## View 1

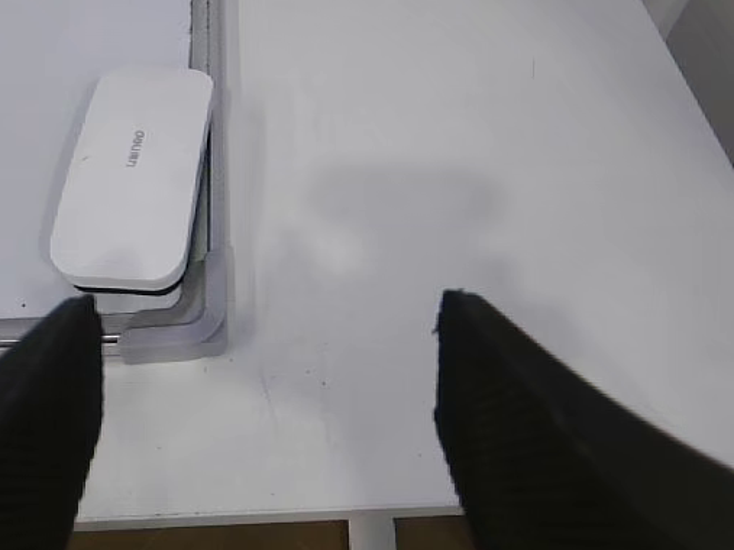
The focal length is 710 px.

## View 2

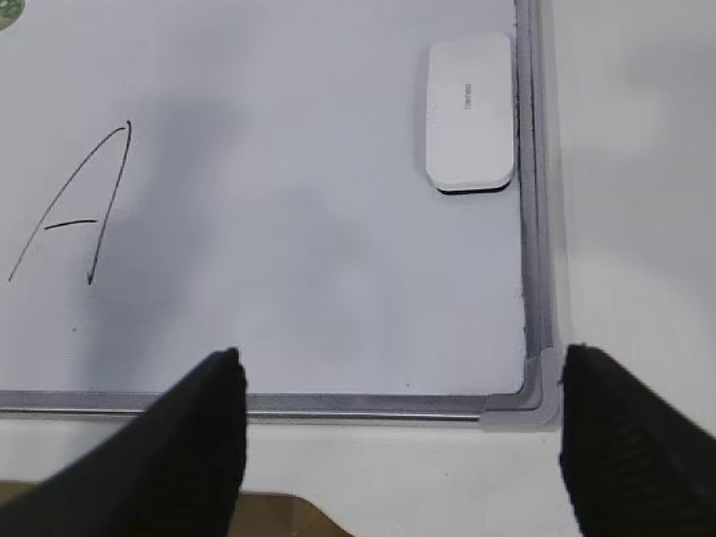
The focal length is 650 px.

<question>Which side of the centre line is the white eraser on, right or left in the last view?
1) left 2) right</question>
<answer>2</answer>
